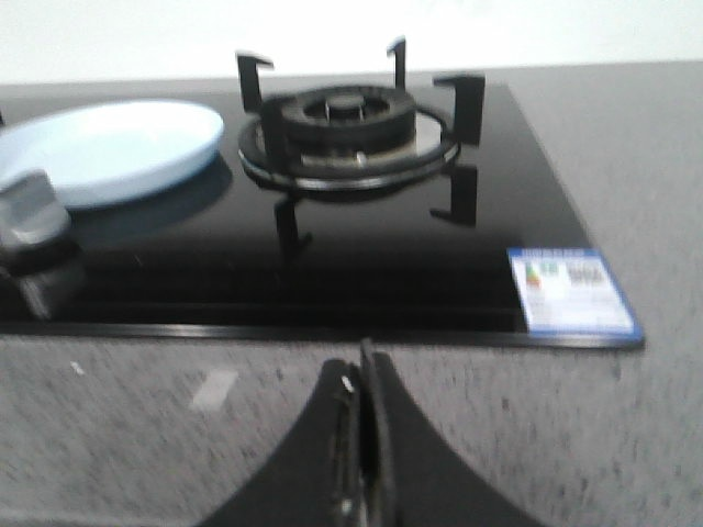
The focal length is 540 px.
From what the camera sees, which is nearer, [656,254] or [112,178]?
[656,254]

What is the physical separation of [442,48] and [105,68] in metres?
0.434

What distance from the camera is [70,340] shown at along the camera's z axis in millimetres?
253

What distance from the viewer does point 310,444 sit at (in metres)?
0.080

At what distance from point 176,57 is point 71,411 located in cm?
58.4

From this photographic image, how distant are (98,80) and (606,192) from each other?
0.645m

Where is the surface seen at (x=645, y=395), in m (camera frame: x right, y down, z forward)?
(0.112, 0.055, 0.206)

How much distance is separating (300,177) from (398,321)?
16.6cm

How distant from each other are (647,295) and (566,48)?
490 mm

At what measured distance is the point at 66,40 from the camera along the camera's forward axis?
0.696 meters

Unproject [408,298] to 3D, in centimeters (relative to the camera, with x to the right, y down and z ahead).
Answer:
(2.9, 2.3, 25.8)

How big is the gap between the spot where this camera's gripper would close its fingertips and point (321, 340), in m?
0.126

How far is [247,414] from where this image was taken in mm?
209

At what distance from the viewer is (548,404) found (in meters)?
0.205

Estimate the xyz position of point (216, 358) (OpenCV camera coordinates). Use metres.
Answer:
(-0.057, 0.047, 0.237)

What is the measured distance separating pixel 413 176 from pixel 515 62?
37.5cm

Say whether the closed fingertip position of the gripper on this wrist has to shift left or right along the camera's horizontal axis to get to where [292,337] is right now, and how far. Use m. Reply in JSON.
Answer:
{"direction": "left", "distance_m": 0.028}

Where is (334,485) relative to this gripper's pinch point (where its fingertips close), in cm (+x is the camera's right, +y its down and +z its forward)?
(-0.5, -0.2, -4.7)

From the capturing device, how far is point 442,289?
0.861 feet

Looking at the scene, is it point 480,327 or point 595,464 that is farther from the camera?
point 480,327

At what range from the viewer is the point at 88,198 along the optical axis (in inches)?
13.89

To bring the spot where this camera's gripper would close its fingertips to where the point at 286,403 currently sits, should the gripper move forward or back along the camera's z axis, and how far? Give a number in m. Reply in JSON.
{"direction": "forward", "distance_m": 0.096}

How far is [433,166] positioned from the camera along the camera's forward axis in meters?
0.390

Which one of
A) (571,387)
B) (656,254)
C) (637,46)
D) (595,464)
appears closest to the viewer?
(595,464)

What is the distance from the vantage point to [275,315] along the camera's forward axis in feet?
0.831

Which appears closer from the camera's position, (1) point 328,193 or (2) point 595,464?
(2) point 595,464

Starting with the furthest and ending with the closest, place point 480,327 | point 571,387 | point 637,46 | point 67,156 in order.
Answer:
1. point 637,46
2. point 67,156
3. point 480,327
4. point 571,387
